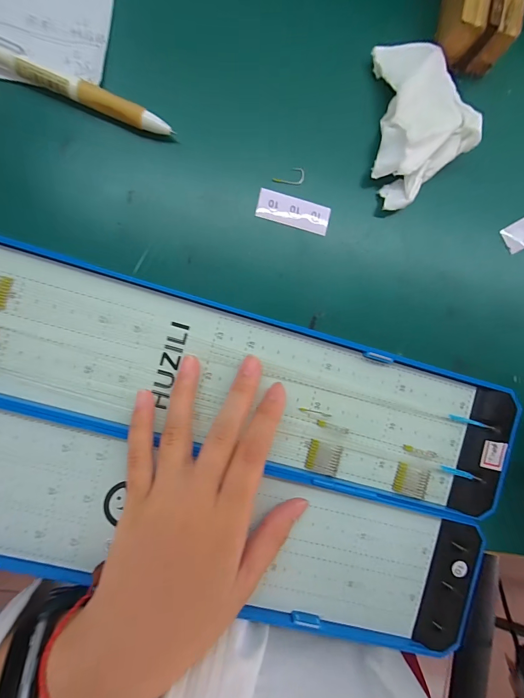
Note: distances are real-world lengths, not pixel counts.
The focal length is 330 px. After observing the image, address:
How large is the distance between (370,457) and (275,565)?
0.09 metres

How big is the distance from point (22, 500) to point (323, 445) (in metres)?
0.18

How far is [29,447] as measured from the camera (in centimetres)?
19.3

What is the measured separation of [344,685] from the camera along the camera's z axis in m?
0.21

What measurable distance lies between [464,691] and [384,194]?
0.51 meters

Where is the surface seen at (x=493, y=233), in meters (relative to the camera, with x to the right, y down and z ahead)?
(0.160, -0.080, 0.231)

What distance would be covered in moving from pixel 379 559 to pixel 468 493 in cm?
7.2

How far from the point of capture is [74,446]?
0.20 meters

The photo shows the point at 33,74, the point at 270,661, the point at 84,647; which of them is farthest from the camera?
the point at 270,661

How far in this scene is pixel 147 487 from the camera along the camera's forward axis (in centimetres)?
18.0

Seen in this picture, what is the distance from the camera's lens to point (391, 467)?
0.714 feet

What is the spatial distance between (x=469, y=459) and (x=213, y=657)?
19.1cm

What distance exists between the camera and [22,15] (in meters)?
0.20

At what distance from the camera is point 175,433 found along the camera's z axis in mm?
184

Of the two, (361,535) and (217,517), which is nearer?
(217,517)

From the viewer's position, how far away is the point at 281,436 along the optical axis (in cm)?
21.0

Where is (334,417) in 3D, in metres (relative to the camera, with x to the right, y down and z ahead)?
(0.046, 0.044, 0.214)

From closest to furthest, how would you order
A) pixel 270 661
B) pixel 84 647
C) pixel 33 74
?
pixel 84 647, pixel 33 74, pixel 270 661

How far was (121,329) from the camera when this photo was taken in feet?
0.65

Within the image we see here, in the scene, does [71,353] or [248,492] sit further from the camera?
[71,353]

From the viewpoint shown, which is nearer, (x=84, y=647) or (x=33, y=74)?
(x=84, y=647)

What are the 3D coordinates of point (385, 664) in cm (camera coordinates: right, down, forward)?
(8.6, 22.0, 23.3)

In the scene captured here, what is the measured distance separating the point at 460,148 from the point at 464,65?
0.06m
